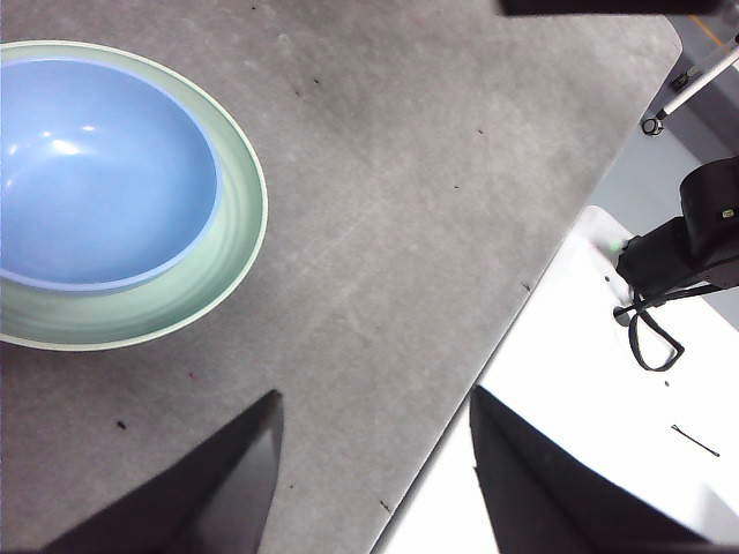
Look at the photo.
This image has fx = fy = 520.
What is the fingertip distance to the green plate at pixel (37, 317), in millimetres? approximately 207 mm
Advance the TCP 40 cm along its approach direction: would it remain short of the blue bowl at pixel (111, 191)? no
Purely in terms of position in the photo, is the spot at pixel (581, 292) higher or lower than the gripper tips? higher
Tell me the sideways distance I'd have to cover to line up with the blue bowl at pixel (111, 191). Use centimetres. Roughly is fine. left: 16 cm
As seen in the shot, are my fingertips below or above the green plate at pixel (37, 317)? below
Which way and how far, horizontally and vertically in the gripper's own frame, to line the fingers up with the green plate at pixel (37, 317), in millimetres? left: 163 mm, down: 35 mm
